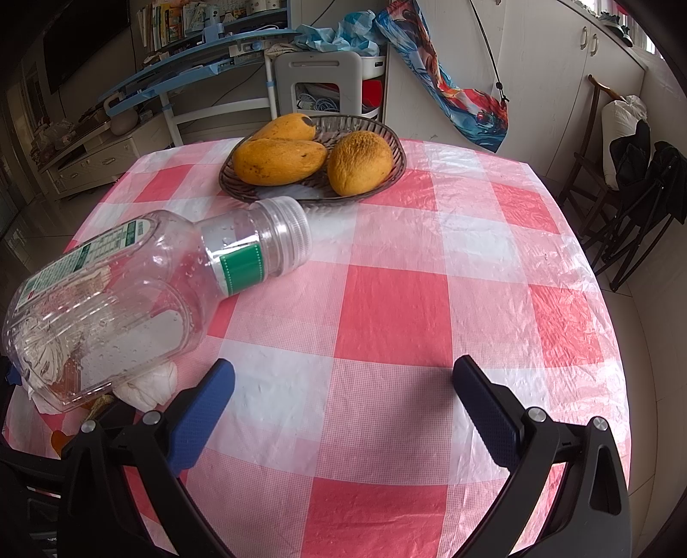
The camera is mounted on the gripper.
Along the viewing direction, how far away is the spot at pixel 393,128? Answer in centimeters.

90.7 cm

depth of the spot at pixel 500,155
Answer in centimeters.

87.7 cm

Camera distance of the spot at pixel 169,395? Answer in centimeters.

9.0 cm

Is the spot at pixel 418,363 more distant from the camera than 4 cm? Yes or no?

yes

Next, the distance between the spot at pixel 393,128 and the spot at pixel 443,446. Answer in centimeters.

109.7 cm

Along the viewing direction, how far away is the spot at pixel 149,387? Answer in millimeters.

90 mm

